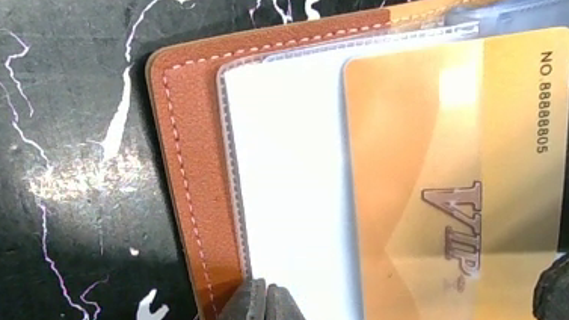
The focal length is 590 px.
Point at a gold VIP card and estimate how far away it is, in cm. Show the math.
Pixel: (458, 124)
Edges: (355, 200), (561, 183)
Size in the image = √((561 - 355)² + (200 - 183)²) = 207 px
Actual size ≈ 5.1 cm
Depth = focal length × actual size / size in the image = 590 × 5.1 / 207 = 14.5 cm
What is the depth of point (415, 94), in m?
0.138
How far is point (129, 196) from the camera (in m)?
0.128
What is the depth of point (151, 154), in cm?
12.9
